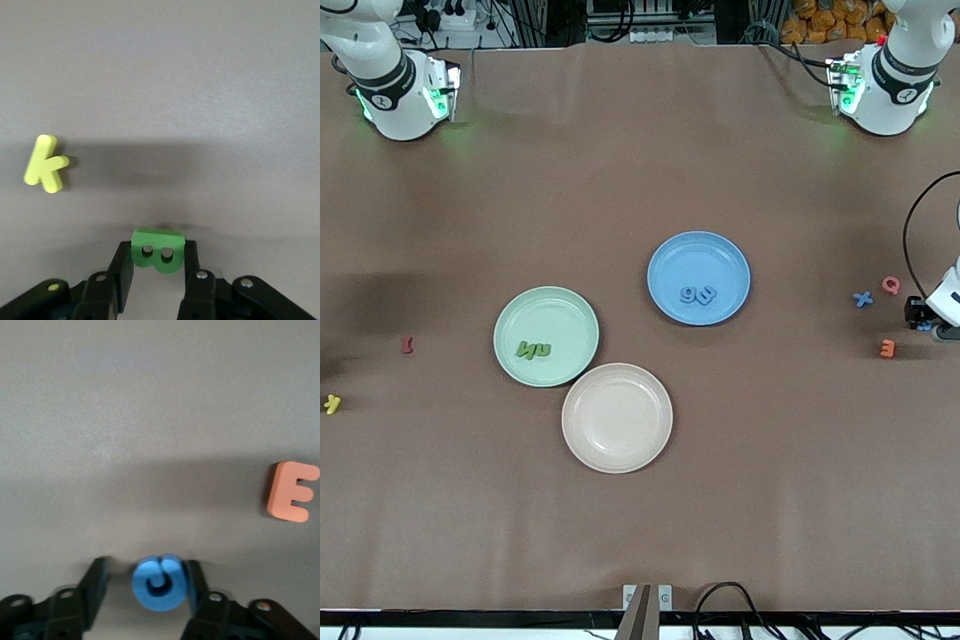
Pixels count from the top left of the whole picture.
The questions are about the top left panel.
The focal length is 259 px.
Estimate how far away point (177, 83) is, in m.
0.162
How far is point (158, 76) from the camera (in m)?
0.161
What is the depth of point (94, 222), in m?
0.170
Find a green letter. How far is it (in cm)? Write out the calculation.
Position in the image: (158, 250)
Edge pixels: (154, 268), (160, 231)
Span in the image = sqrt((160 - 154)^2 + (268 - 231)^2) = 37 px
Physical span: about 2.2 cm
Distance from the camera = focal length * physical span / span in the image = 259 * 2.2 / 37 = 15.4 cm
